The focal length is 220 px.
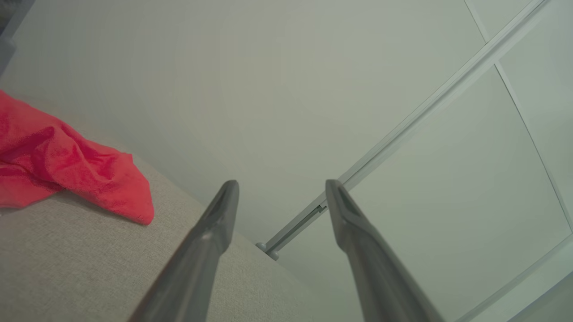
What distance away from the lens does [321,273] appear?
2.867 ft

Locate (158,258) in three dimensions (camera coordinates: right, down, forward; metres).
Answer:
(-0.154, 0.125, 0.266)

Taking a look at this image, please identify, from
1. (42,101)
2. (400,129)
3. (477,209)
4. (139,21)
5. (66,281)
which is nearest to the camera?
(66,281)

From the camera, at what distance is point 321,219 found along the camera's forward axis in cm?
80.6

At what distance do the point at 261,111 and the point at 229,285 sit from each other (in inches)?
18.49

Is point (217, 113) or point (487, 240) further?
point (487, 240)

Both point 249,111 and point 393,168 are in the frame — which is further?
point 393,168

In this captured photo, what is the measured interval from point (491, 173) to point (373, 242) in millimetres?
1043

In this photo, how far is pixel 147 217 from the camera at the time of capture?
0.939ft

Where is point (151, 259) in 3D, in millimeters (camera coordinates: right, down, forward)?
(-157, 122, 257)

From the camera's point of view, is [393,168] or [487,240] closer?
[393,168]

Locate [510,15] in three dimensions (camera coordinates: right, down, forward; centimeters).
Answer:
(67.1, -41.9, 61.9)

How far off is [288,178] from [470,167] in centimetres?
66.8

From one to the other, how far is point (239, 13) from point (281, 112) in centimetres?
28.6

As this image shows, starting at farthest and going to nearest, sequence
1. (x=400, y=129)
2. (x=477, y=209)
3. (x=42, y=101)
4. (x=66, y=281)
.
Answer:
(x=477, y=209)
(x=400, y=129)
(x=42, y=101)
(x=66, y=281)

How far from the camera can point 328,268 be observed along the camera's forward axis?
34.21 inches

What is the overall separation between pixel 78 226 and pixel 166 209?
129mm

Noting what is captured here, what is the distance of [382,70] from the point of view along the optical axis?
0.664m

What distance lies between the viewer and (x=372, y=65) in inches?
25.85

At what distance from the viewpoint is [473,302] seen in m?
0.992

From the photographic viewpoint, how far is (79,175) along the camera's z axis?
0.231 metres

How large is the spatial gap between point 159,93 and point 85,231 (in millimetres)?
492

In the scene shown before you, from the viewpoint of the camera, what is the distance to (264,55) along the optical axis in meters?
0.619
